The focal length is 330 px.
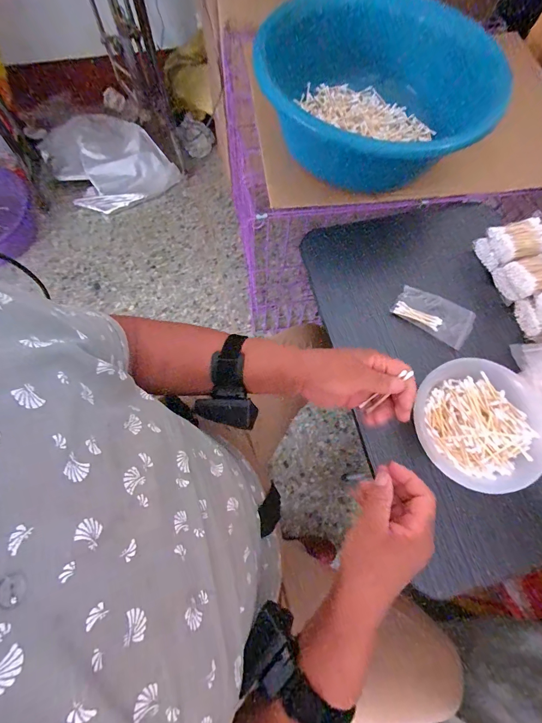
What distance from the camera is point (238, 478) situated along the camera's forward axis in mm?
347

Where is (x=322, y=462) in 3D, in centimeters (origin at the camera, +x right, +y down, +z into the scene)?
(14.5, 28.6, 93.0)

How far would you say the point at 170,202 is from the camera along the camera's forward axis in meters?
1.181

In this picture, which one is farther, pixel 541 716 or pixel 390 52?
pixel 390 52

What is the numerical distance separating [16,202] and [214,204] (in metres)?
0.667

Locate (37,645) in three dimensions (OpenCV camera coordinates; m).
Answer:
(-0.108, 0.131, 0.152)

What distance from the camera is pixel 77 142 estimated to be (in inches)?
43.84

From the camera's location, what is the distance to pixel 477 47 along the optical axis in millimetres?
626

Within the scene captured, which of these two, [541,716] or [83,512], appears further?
[541,716]

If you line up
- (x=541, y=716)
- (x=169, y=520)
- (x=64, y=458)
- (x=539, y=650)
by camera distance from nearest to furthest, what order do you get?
(x=64, y=458) < (x=169, y=520) < (x=541, y=716) < (x=539, y=650)

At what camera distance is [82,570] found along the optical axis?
17.9 centimetres

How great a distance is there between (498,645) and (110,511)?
65.6 cm

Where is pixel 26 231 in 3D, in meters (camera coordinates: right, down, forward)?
(-0.855, -0.455, 1.152)

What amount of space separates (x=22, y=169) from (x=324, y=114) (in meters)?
1.091

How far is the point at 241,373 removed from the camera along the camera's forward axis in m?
0.376

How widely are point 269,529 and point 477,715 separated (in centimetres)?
40.4

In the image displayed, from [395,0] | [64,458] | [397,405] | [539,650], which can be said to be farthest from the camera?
[395,0]

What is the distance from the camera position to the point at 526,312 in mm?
523

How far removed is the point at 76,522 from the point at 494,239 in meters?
0.651

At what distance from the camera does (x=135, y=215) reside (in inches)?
45.46

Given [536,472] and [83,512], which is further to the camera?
[536,472]

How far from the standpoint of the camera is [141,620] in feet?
0.635

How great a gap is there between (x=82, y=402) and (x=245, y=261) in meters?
0.980
